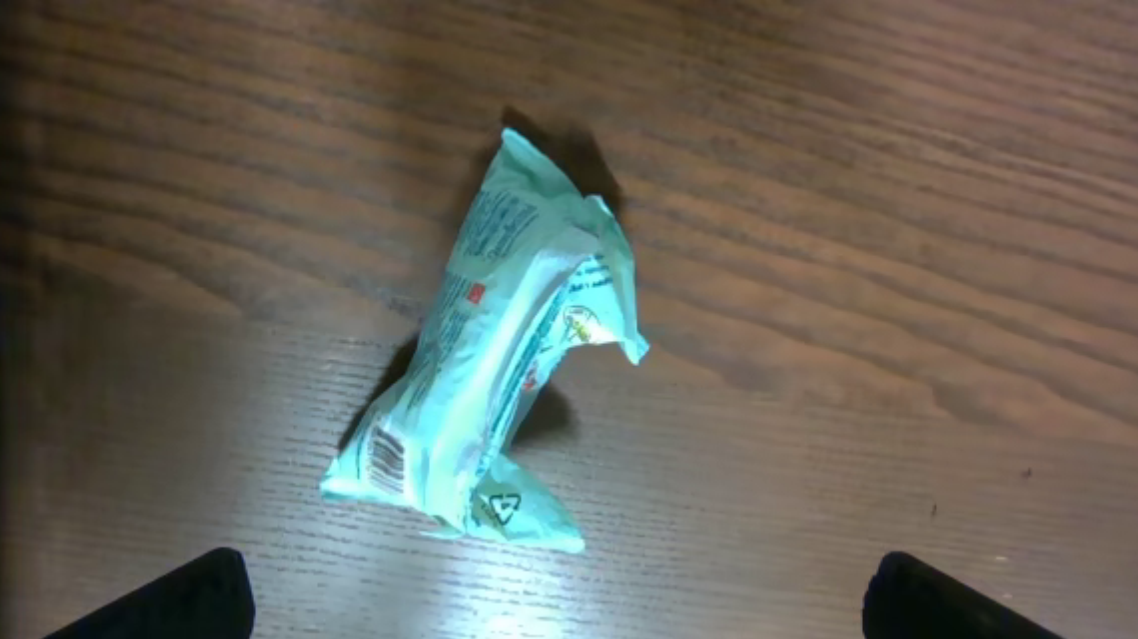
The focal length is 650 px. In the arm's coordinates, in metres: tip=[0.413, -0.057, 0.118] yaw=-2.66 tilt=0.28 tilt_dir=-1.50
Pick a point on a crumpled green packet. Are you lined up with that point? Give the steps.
Crumpled green packet: pixel (500, 350)
Going straight down, the gripper lands at: (516, 426)
Gap right in the picture ≈ -0.005 m
Gap up in the picture ≈ 0.022 m
Picture right, in the arm's axes = (cos(yaw), sin(yaw)) = (cos(-2.66), sin(-2.66)) = (-0.886, -0.463)
Picture up, in the arm's axes = (-sin(yaw), cos(yaw)) = (0.463, -0.886)
Move = gap right × picture right + gap up × picture up = -0.005 × (-0.886, -0.463) + 0.022 × (0.463, -0.886) = (0.015, -0.017) m
Goal = tip + move = (0.413, -0.057) + (0.015, -0.017) = (0.428, -0.074) m
Distance to move = √(0.015² + (-0.017)²) = 0.023 m
Lined up (within 0.02 m)? 0.023 ≥ 0.02, so no
